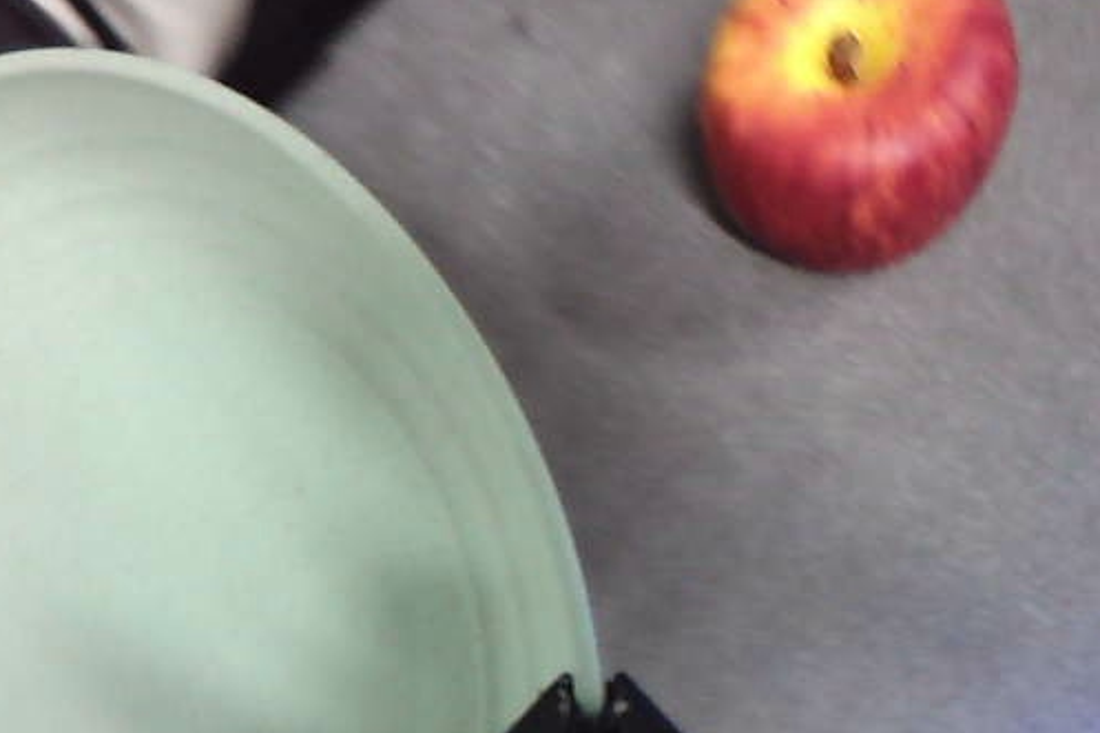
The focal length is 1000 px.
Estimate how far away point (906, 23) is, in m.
0.219
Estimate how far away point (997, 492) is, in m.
0.259
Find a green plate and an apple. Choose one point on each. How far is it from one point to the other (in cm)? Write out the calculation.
Green plate: at (224, 559), depth ≈ 17.1 cm
Apple: at (857, 96), depth ≈ 22.1 cm
Difference across the image ≈ 15.6 cm
Depth difference = 22.1 − 17.1 = 5.0 cm
Total distance = √(difference across the image² + depth difference²) = √(15.6² + 5.0²) = 16.4 cm
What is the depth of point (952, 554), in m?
0.258
